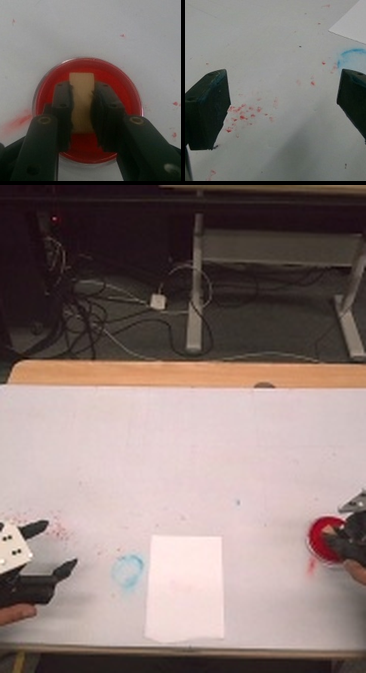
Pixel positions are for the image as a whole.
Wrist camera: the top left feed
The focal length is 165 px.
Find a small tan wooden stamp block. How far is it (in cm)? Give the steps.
Pixel: (81, 99)
Opposite edges: (81, 72), (81, 133)
Apparent size = 133 - 72 = 61 px
Physical size ~ 3.9 cm
Distance = focal length * physical size / apparent size = 165 * 3.9 / 61 = 10.5 cm
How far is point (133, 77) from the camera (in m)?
0.141
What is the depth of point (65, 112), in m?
0.078
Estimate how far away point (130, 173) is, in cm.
6.3
